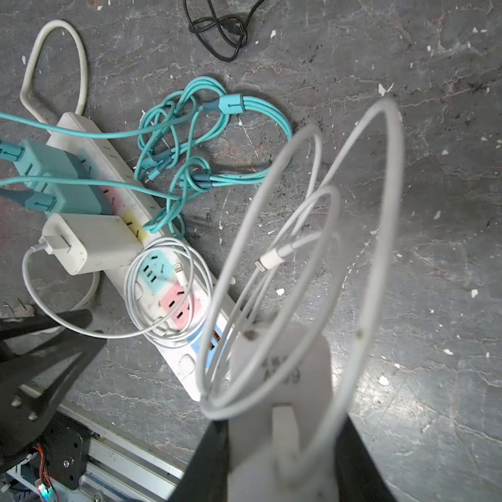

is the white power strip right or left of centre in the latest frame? Left.
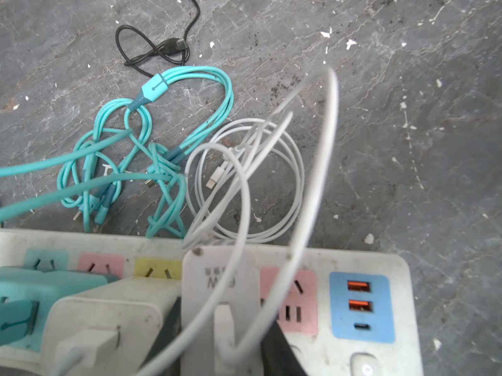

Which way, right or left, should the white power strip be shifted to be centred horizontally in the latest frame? Left.
